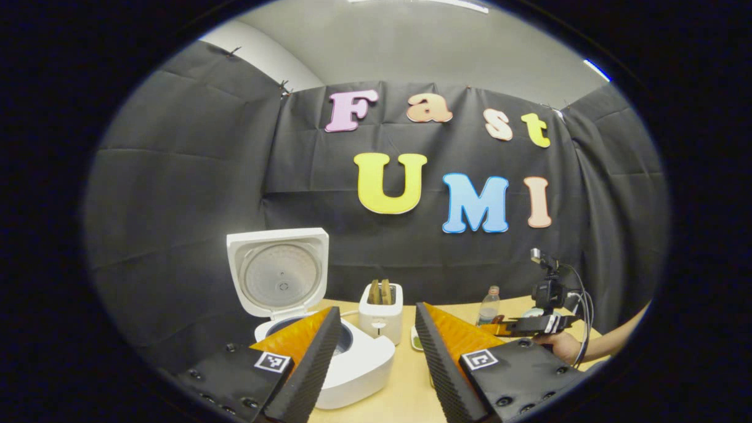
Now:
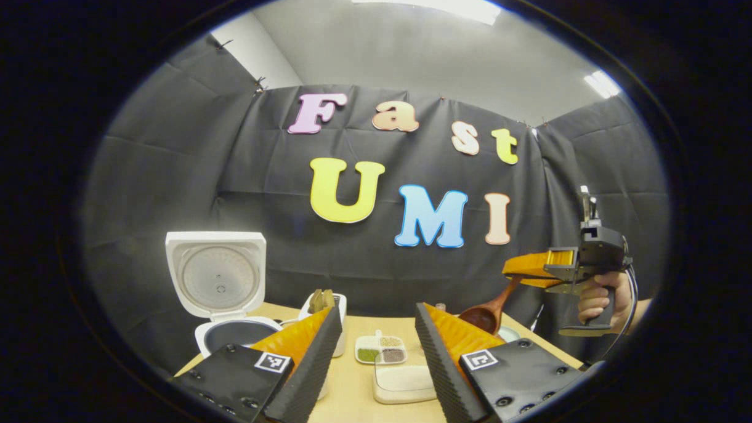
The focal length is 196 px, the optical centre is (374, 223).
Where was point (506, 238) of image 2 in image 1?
[548, 221]
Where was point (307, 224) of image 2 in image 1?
[357, 218]
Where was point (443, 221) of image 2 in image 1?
[487, 206]
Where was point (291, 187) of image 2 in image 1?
[337, 183]
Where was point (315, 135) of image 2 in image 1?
[353, 132]
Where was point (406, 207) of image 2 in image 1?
[451, 195]
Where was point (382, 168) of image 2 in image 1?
[424, 159]
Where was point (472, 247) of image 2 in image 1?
[516, 230]
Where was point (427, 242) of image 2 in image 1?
[474, 228]
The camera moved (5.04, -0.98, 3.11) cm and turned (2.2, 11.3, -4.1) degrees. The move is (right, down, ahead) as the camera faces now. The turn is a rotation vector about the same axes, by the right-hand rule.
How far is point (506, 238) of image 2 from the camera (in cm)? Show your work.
Same point in image 1: (548, 221)
Lens distortion: too large to triangulate
Estimated depth ≈ 92.2 cm
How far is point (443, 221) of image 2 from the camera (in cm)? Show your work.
Same point in image 1: (487, 206)
Lens distortion: too large to triangulate
Estimated depth ≈ 92.2 cm
